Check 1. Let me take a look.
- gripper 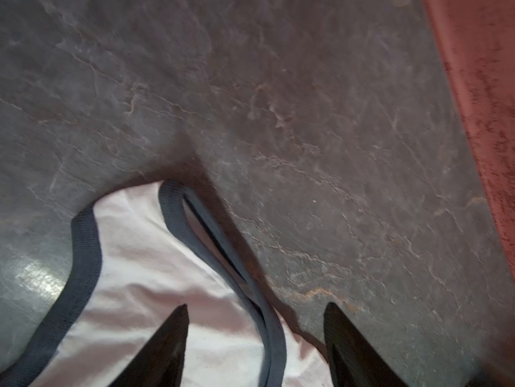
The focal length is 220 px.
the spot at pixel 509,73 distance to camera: 9.4 inches
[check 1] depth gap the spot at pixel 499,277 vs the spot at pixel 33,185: 9.2 inches
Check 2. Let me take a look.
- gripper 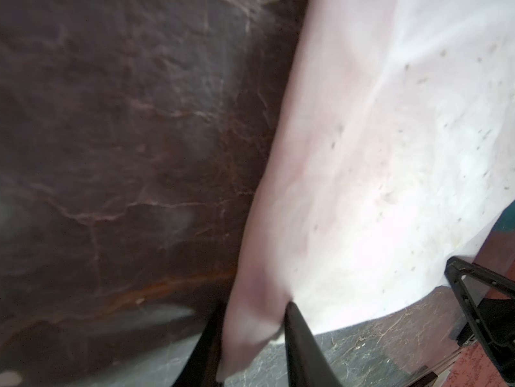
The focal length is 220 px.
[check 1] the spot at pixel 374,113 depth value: 8.8 inches
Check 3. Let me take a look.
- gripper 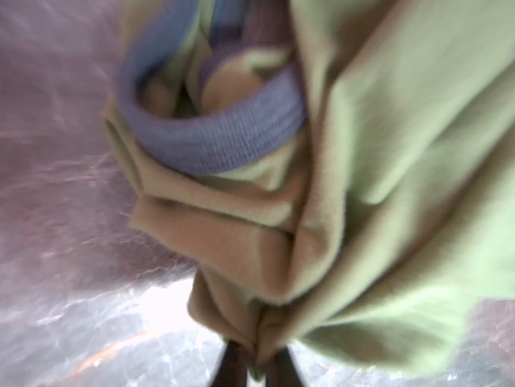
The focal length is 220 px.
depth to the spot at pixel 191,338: 5.1 inches
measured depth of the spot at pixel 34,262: 4.0 inches
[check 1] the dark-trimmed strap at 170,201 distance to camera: 6.3 inches
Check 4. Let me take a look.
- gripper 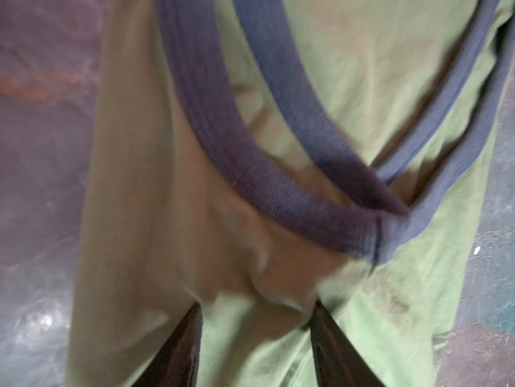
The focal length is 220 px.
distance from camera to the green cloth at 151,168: 3.2 inches
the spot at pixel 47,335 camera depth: 3.1 inches
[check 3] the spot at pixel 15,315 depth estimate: 4.0 inches
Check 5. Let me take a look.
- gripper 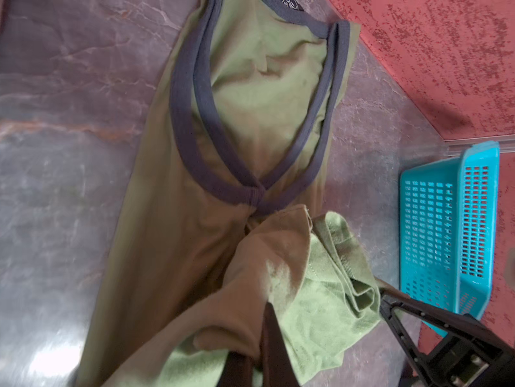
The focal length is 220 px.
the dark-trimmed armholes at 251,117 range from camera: 9.4 inches
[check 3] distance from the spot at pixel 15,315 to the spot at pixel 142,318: 2.2 inches
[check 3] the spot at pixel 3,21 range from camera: 3.4 inches
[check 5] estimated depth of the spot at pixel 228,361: 2.5 inches
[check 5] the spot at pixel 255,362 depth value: 2.6 inches
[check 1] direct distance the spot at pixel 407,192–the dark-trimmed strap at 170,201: 10.3 inches
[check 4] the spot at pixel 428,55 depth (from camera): 4.5 inches
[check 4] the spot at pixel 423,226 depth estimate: 4.9 inches
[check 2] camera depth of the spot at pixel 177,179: 2.7 inches
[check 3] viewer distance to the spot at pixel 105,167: 4.1 inches
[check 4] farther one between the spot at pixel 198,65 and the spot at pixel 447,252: The spot at pixel 447,252
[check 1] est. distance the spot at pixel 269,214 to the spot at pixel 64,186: 5.9 inches
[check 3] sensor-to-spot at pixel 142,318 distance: 4.7 inches
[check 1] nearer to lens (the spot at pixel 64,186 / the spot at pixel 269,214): The spot at pixel 64,186
